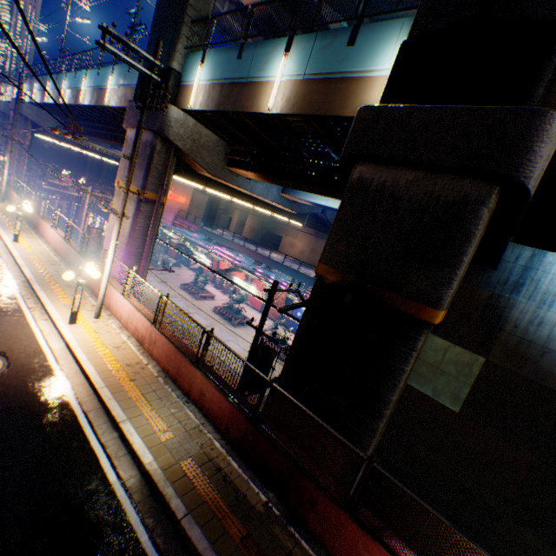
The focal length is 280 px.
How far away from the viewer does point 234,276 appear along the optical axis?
3988 cm

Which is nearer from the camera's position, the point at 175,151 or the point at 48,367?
the point at 48,367

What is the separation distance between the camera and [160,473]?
5.91 metres

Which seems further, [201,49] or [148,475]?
[201,49]

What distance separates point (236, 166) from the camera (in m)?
15.9

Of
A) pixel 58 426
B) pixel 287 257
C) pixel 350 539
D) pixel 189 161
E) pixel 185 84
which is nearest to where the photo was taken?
pixel 350 539

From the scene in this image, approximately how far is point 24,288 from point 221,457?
435 inches

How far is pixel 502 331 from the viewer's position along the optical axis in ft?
41.7

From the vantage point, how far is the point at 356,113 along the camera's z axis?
7.37m

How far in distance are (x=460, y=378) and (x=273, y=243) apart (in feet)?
177

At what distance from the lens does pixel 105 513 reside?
5082 millimetres

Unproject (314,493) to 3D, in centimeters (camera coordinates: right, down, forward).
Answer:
(76, 443, 572)

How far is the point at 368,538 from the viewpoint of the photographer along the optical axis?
5047 mm

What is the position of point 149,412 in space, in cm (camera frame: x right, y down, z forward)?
(-339, 355, 736)

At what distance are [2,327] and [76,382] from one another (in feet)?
12.1

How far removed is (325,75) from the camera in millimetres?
8742

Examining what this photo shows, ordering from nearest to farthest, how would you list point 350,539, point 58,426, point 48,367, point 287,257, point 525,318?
point 350,539, point 58,426, point 48,367, point 525,318, point 287,257

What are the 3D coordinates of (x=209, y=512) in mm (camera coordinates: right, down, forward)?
(-1348, 4629, 5496)

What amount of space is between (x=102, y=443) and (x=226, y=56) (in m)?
14.1

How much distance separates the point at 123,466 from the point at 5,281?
1057cm

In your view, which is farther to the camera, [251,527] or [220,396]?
[220,396]

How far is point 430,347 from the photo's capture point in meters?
14.4

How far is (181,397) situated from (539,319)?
14.8m
